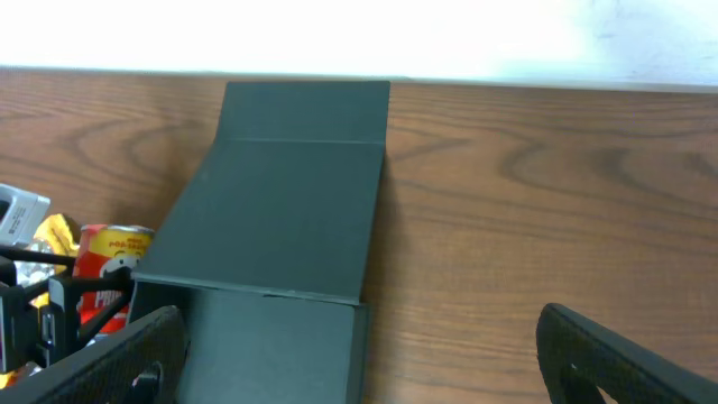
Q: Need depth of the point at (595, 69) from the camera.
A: 37.0 cm
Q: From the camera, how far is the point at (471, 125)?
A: 38.5 cm
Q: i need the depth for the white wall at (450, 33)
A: 35.5 cm
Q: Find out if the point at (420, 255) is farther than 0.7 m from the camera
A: Nope
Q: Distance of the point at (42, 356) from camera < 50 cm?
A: Yep
